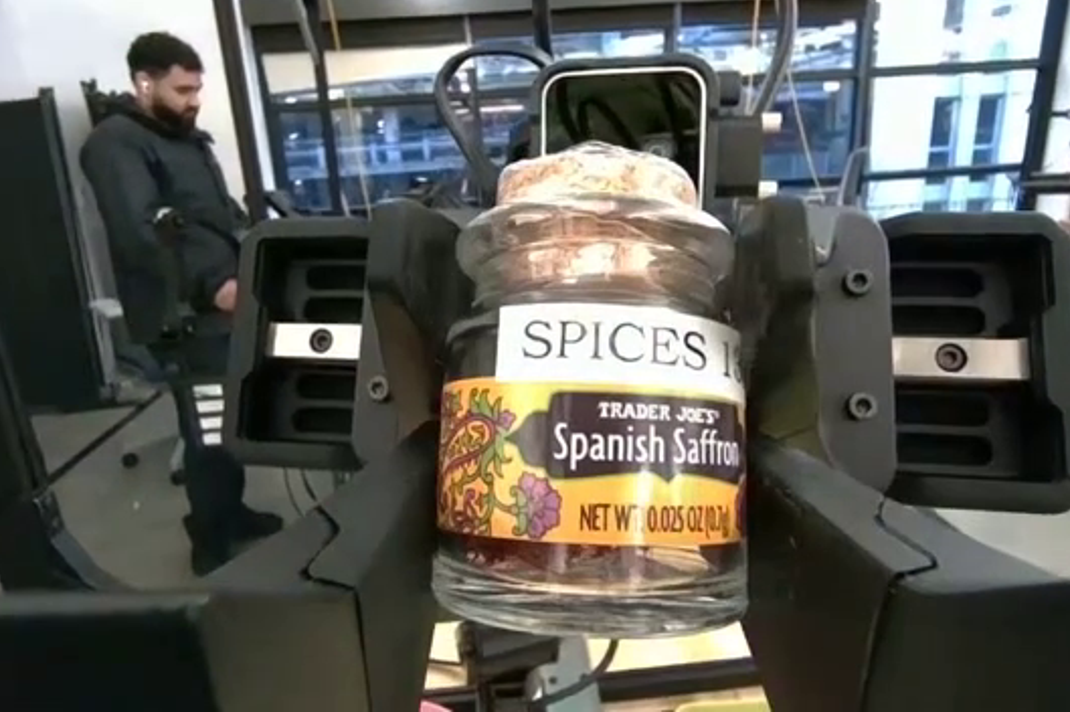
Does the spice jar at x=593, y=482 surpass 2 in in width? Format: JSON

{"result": false}

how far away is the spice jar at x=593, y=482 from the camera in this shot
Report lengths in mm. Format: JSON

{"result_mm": 74}

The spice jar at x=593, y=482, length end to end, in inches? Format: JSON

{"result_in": 2.3}

